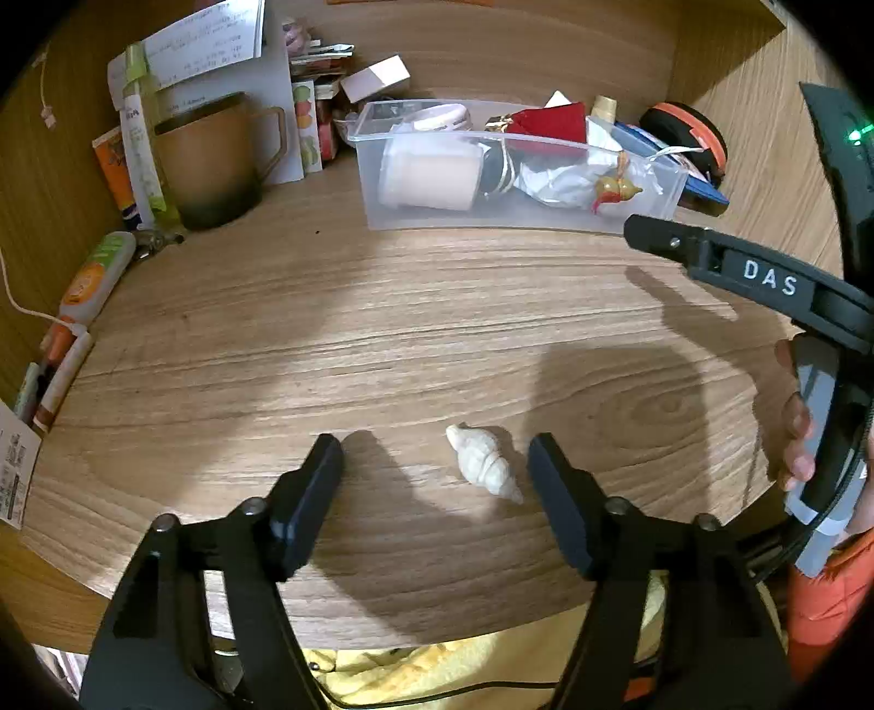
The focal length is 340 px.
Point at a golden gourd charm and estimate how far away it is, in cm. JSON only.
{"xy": [614, 188], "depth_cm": 19.2}
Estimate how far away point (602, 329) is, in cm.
17.1
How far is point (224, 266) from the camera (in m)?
0.201
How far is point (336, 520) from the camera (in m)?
0.108
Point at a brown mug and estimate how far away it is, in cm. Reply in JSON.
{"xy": [218, 158], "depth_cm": 19.4}
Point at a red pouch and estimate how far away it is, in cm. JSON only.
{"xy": [551, 122], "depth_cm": 21.1}
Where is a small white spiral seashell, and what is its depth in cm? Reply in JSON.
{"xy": [484, 461], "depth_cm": 11.7}
